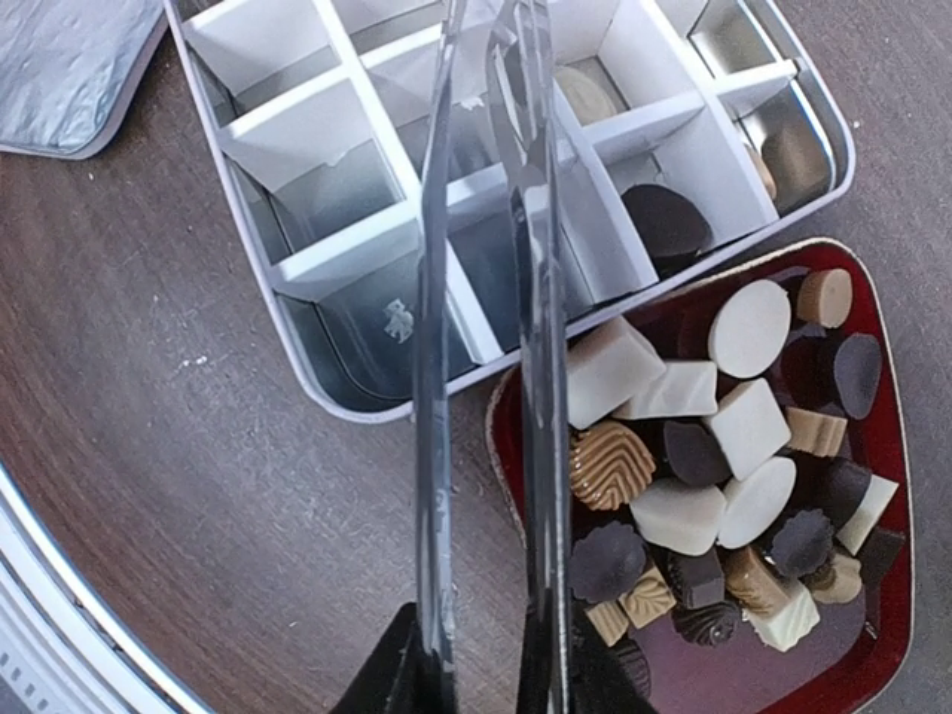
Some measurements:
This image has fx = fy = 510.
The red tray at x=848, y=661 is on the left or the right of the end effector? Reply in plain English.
The red tray at x=848, y=661 is positioned to the gripper's right.
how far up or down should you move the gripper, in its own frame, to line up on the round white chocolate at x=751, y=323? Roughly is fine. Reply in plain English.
The up/down move of the end effector in its own frame that lines it up with the round white chocolate at x=751, y=323 is 3 cm up.
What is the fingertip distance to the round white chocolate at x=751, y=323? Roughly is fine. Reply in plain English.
From the end effector fingertips to the round white chocolate at x=751, y=323 it is 13 cm.
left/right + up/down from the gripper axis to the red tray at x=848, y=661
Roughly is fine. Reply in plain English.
To center the red tray at x=848, y=661 on the tool axis, the gripper moves 19 cm right and 14 cm down.
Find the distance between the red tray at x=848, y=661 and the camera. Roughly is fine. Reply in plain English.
Relative to the camera, the red tray at x=848, y=661 sits at a depth of 19 cm.
